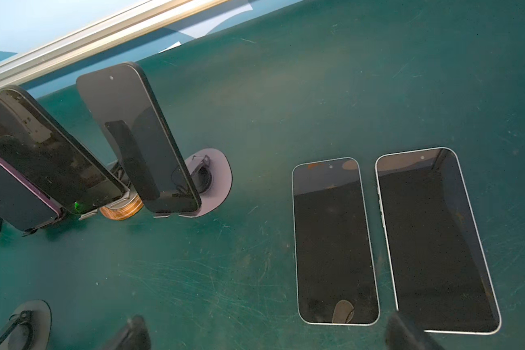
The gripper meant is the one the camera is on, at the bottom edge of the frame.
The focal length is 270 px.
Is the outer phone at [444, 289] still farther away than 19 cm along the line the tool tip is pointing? no
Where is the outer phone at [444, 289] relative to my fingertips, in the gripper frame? 15.3 cm right, 9.5 cm down, 9.8 cm forward
